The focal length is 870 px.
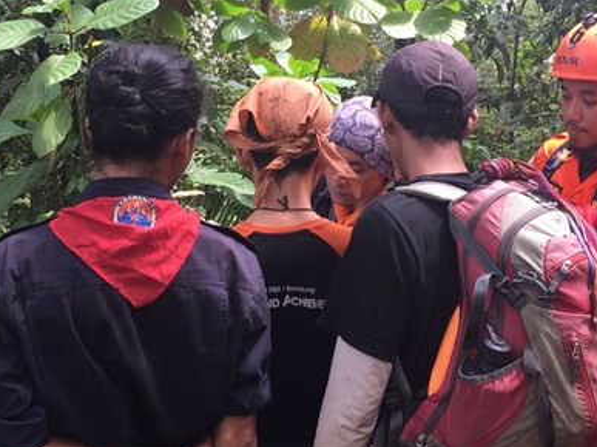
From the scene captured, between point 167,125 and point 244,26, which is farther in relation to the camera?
point 244,26

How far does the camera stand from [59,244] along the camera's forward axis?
1622mm

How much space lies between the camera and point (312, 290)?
2.04 metres

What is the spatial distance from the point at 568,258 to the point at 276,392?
77 cm

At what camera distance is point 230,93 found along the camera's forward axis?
4.27m

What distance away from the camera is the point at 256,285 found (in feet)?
5.74

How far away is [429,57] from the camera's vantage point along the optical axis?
1.94m

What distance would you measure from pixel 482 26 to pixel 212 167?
3322 mm

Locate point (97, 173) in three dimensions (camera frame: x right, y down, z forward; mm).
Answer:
(-395, -100, 1742)

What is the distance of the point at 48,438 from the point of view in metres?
1.61

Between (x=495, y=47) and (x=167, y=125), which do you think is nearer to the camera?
(x=167, y=125)

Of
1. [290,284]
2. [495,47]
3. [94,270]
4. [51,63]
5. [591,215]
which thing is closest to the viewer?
[94,270]

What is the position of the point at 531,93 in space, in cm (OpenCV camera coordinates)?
(203, -114, 750)

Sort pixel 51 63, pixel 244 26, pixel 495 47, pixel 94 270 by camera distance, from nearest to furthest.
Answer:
pixel 94 270
pixel 51 63
pixel 244 26
pixel 495 47

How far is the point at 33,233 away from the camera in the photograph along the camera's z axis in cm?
165

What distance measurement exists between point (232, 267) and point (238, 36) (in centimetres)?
201

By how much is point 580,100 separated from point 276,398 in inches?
56.2

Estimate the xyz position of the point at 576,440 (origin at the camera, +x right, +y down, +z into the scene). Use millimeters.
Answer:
(553, 431, 1724)

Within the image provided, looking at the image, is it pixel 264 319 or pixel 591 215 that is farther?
pixel 591 215

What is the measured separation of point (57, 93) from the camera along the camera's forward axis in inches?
124

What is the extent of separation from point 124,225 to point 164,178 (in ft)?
0.54

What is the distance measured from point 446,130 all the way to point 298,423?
777mm

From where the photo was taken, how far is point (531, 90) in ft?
24.8
